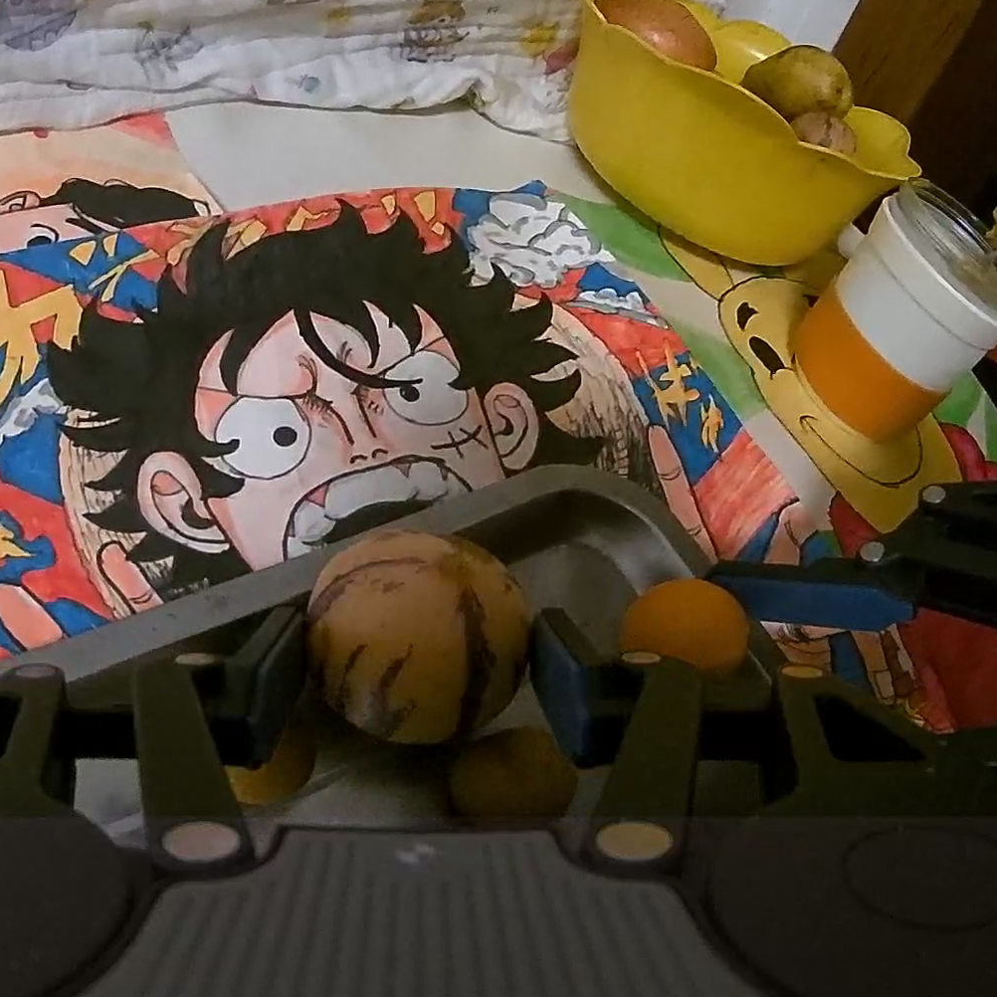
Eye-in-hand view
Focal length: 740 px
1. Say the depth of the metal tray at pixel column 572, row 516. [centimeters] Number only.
22.7
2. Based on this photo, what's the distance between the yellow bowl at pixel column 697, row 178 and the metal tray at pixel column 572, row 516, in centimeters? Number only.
18.8
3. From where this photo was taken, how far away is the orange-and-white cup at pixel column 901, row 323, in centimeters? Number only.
26.0
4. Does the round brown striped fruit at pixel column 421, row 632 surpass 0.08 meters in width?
no
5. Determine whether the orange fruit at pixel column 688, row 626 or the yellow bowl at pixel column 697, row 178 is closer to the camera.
orange fruit
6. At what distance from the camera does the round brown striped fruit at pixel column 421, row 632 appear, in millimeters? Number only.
143
